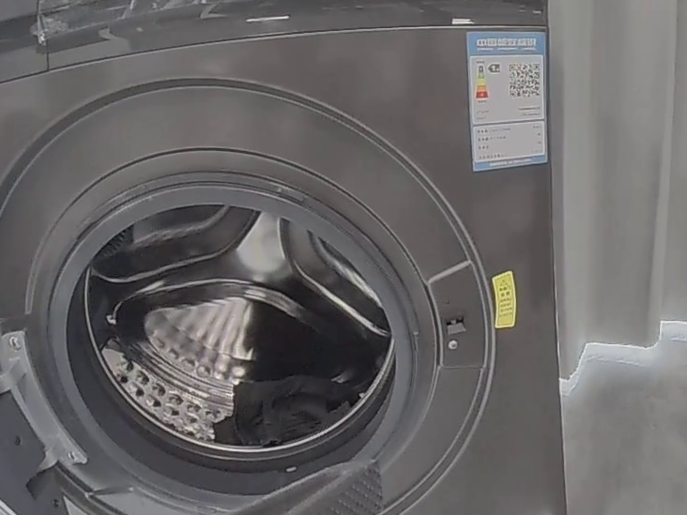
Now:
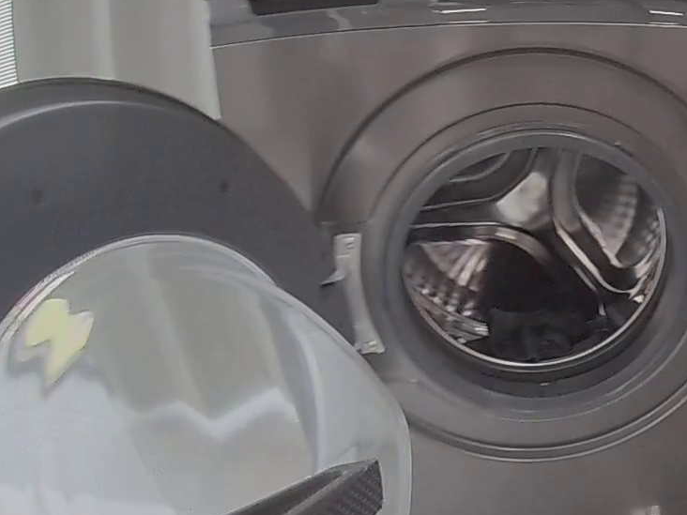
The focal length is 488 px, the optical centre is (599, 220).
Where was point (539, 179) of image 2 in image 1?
[271, 224]
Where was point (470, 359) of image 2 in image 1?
[199, 453]
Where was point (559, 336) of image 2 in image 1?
[315, 405]
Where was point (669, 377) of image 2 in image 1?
[422, 449]
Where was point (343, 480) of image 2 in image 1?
on the gripper
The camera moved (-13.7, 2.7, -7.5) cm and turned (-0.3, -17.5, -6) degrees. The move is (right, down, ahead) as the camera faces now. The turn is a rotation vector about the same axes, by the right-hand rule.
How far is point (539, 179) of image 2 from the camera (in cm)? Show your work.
Match in image 1: (271, 224)
Lens distortion: too large to triangulate
Depth by eye ≈ 72.8 cm
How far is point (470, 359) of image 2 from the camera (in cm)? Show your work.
Match in image 1: (199, 453)
Lens distortion: too large to triangulate
Depth by eye ≈ 56.3 cm
